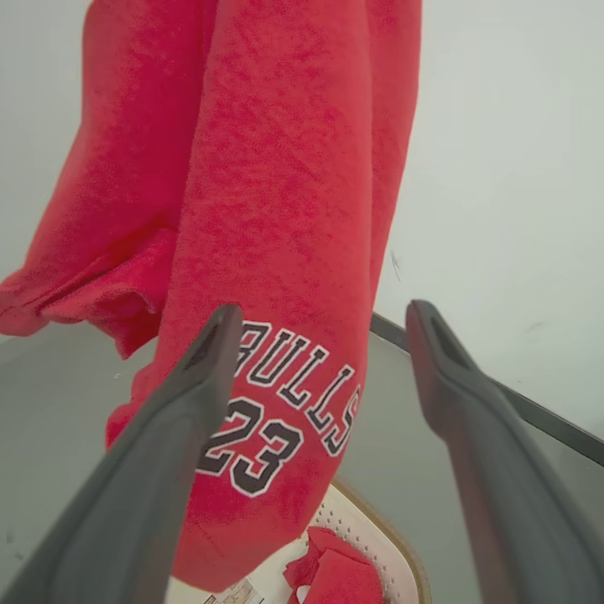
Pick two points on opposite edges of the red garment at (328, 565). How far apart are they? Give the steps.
Physical size ≈ 9.0 cm
Opposite edges: (287, 565), (372, 565)
Size in pixels = 372 - 287 = 85 px
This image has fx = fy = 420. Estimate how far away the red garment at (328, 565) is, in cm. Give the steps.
Distance from the camera = focal length × physical size / size in pixels = 420 × 9.0 / 85 = 44.5 cm
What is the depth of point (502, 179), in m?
0.610
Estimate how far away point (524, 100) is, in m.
0.541
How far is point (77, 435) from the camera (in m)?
0.685
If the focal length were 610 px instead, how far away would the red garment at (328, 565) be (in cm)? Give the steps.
Distance from the camera = focal length × physical size / size in pixels = 610 × 9.0 / 85 = 64.6 cm
